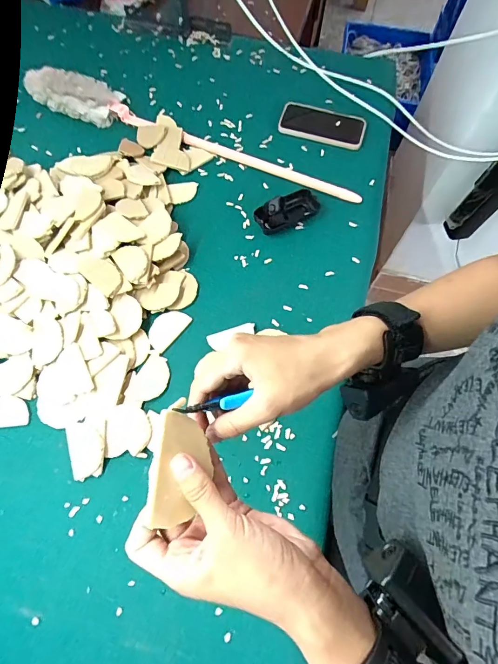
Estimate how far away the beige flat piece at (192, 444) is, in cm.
24.2
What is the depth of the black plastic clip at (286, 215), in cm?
62.9
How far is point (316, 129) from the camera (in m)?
0.701
